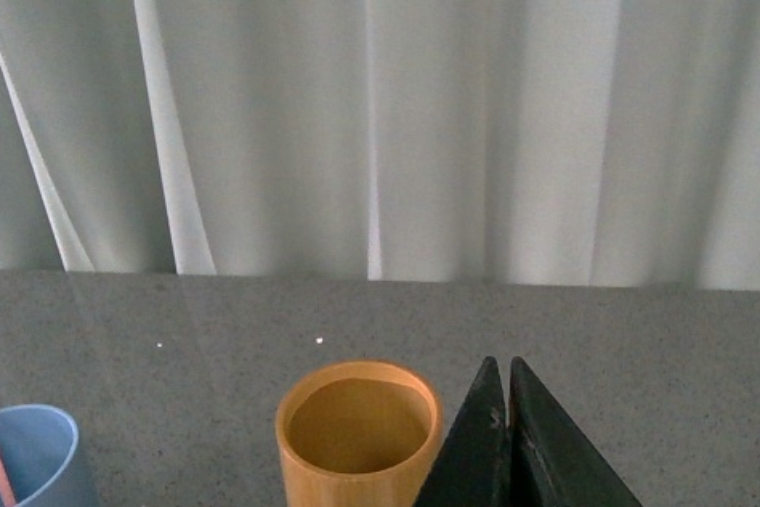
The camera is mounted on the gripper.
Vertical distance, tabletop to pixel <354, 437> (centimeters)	9
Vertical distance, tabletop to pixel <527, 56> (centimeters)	23
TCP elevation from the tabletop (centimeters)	29
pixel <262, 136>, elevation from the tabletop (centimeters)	15
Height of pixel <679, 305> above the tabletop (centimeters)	0
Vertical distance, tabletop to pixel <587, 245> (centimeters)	5
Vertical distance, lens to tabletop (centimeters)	36
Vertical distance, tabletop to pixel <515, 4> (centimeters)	27
